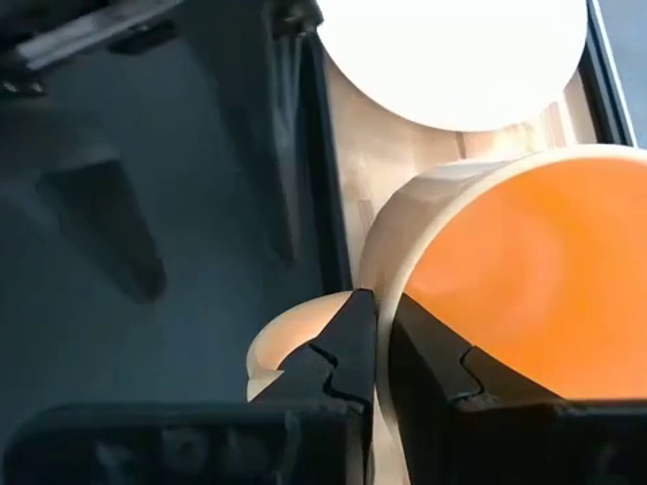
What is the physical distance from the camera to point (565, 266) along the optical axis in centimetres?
14.2

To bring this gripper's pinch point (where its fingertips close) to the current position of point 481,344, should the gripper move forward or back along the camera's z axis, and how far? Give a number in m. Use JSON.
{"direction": "forward", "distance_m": 0.042}

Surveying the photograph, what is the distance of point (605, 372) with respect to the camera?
0.429 ft

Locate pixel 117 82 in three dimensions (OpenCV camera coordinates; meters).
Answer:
(-0.170, -0.133, 0.370)

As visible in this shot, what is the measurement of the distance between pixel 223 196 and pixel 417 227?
29.0cm

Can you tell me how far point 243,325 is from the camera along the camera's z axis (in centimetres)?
35.1

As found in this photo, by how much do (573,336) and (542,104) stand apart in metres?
0.332

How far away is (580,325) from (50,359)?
352mm

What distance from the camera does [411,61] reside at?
15.70 inches

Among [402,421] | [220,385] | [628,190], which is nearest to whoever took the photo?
[402,421]

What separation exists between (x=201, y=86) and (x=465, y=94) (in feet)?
0.773

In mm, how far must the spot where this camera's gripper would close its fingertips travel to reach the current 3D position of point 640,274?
82

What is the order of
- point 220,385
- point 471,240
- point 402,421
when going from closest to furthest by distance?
point 402,421, point 471,240, point 220,385

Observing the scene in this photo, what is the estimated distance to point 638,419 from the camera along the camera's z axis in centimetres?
3.4

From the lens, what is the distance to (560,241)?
141 millimetres

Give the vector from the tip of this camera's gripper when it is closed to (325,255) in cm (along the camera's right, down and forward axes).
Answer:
(-1.4, -0.7, 25.5)

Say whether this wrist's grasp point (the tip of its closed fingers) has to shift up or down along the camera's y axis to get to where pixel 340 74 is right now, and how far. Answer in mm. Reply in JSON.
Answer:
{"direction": "up", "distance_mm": 168}

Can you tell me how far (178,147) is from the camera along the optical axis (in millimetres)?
367

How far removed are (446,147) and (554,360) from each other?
281 mm

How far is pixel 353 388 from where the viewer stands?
0.062 metres

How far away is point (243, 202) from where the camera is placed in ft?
1.198

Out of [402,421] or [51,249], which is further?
[51,249]

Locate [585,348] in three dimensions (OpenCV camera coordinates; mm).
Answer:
(85, 34, 137)

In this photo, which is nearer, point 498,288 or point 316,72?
point 498,288

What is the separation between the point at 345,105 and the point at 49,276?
0.276 metres

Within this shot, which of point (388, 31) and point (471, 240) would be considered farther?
point (388, 31)

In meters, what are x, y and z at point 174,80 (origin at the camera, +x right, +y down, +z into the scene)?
(-0.125, -0.137, 0.375)
